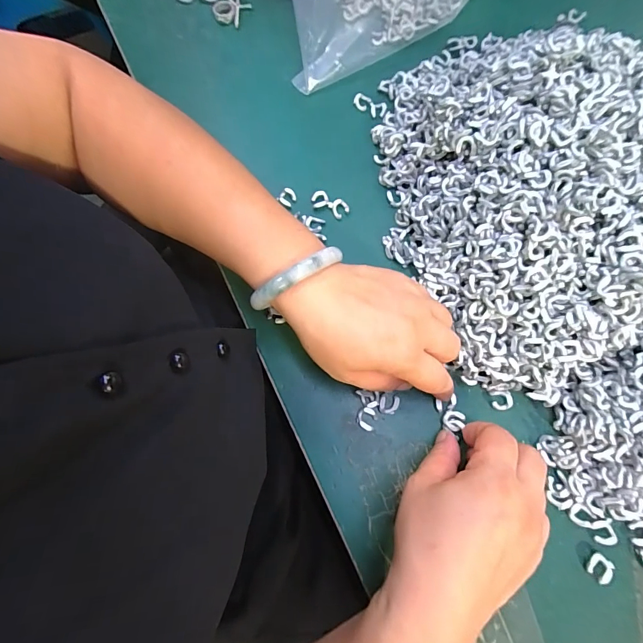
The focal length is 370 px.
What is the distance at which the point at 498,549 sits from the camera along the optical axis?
7.35 inches

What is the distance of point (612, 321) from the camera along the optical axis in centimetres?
24.8

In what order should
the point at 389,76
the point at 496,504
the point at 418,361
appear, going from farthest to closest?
the point at 389,76
the point at 418,361
the point at 496,504

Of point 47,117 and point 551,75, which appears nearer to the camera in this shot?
point 47,117

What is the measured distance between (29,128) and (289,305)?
171 millimetres

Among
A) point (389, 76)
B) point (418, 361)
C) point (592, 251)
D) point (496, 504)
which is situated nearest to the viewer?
point (496, 504)

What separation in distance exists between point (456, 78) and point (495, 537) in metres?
0.36

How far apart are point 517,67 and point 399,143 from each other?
0.323 ft

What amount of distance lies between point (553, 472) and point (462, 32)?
40.9 centimetres

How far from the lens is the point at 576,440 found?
26.1cm

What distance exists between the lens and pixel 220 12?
0.38m

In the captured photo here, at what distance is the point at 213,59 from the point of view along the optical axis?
372 millimetres

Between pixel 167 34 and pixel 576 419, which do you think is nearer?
pixel 576 419

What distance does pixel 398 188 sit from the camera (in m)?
0.32

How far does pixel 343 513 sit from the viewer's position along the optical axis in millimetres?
259

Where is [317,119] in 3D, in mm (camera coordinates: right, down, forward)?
(-4, -193, 352)

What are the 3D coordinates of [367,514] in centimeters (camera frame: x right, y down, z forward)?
(3.2, 13.5, 25.8)

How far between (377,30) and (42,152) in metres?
0.33

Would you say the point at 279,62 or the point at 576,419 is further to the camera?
the point at 279,62

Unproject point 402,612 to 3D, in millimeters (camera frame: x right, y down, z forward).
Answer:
(40, 143, 181)

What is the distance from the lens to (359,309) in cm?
22.0

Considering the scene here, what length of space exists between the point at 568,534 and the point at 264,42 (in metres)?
0.49

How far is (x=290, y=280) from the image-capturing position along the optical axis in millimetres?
217
